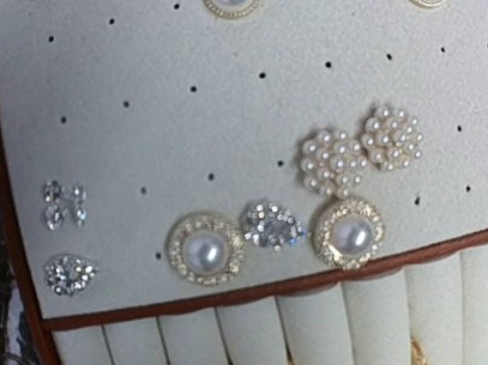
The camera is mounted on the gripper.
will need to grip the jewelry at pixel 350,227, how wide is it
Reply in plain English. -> A gripper closing on the jewelry at pixel 350,227 needs an opening of about 1.6 cm.
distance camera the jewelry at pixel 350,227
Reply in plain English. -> From where the picture was taken, the jewelry at pixel 350,227 is about 8.2 cm away.
